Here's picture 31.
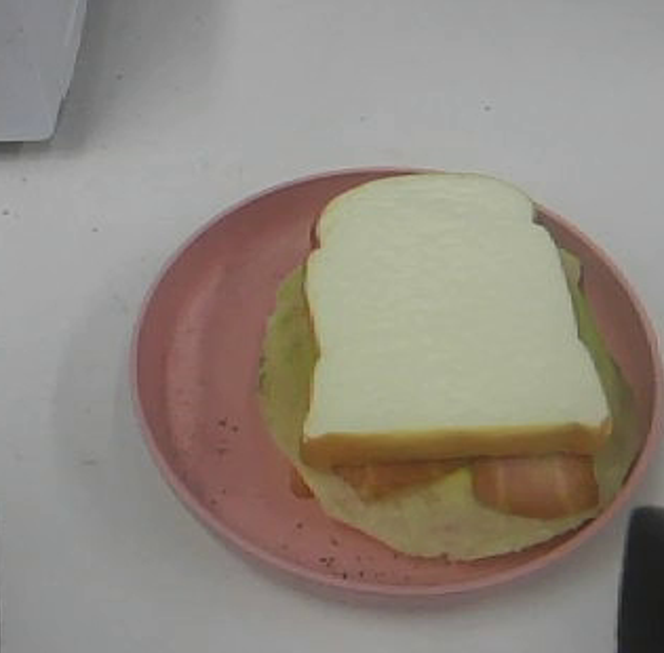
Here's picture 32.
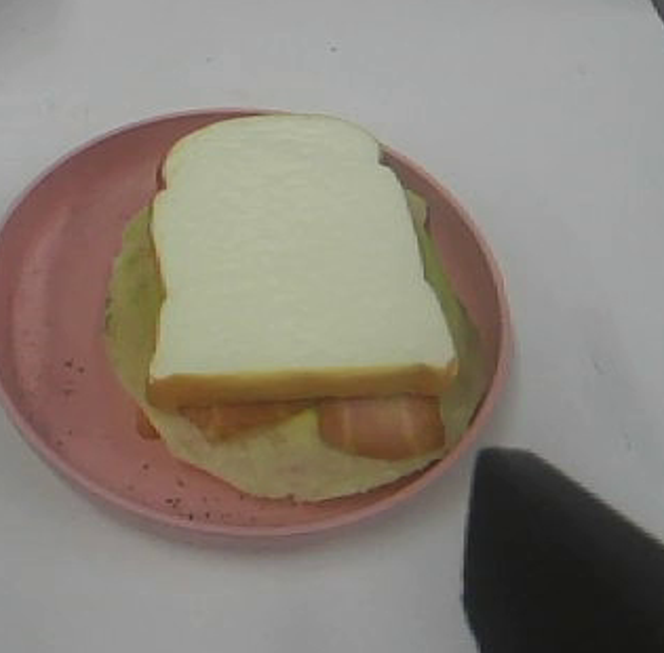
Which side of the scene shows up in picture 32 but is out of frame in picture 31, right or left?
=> Right.
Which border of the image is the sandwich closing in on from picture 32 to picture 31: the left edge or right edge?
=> Right edge.
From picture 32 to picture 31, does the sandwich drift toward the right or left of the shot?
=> Right.
